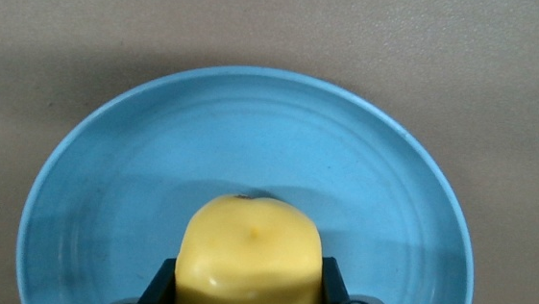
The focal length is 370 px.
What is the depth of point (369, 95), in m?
0.161
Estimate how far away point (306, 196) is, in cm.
16.2
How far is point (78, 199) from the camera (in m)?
0.161
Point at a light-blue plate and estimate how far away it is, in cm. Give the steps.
Pixel: (193, 136)
Edge pixels: (29, 197), (453, 195)
Size in the image = √((453 − 29)² + (197 − 195)²) = 424 px
True size ≈ 17.2 cm
Depth = focal length × true size ÷ size in the image = 370 × 17.2 ÷ 424 = 15.0 cm
